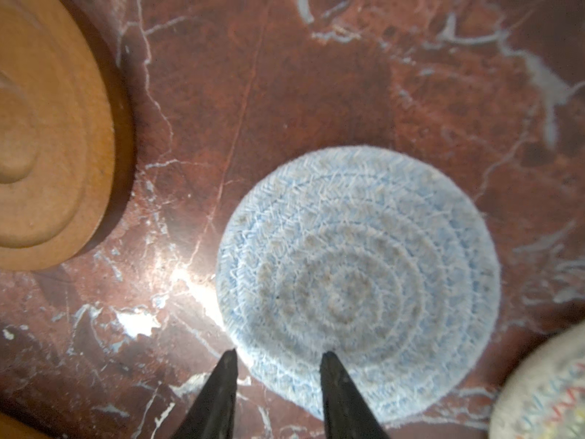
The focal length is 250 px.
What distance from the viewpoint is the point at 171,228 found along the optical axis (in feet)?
0.334

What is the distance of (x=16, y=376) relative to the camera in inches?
5.00

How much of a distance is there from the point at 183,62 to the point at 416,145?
87mm

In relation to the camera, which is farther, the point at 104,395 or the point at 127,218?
the point at 104,395

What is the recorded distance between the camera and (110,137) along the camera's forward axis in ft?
0.274

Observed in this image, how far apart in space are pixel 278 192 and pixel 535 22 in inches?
3.57

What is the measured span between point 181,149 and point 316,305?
0.078m

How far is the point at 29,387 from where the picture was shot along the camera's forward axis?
5.04 inches

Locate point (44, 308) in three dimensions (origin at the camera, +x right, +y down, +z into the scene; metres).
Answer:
(-0.125, 0.042, 0.116)

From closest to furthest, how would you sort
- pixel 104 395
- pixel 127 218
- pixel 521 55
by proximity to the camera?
pixel 521 55 → pixel 127 218 → pixel 104 395

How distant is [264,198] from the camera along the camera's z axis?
0.295 feet

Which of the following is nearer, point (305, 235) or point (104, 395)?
point (305, 235)

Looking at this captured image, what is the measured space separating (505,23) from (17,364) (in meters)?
0.257

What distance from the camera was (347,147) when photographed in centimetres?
8.5

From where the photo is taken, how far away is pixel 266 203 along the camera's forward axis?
9.1cm

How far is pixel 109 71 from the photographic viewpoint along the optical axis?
83 mm

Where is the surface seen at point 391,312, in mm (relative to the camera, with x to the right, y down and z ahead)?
(37, 33, 96)
